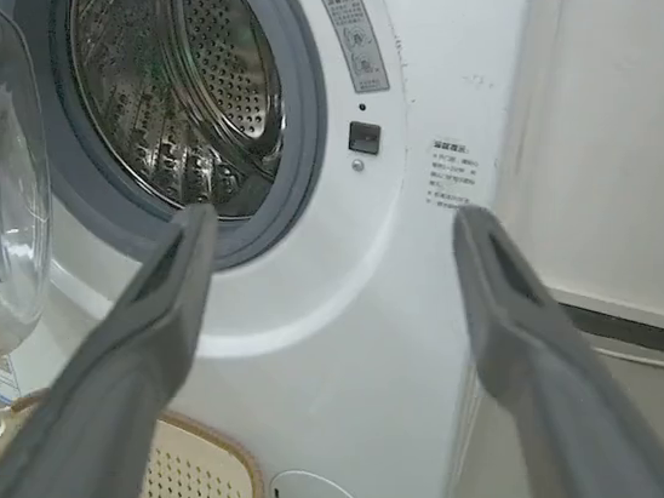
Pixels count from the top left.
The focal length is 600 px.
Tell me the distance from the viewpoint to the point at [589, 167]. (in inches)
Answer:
About 33.9 inches
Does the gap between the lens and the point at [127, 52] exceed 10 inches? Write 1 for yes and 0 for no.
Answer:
1
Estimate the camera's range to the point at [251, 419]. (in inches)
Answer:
About 22.7 inches
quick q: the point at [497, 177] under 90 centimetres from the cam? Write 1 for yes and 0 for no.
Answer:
1
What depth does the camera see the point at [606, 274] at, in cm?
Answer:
About 92.2 centimetres
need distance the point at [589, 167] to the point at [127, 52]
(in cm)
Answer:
About 64.4 centimetres
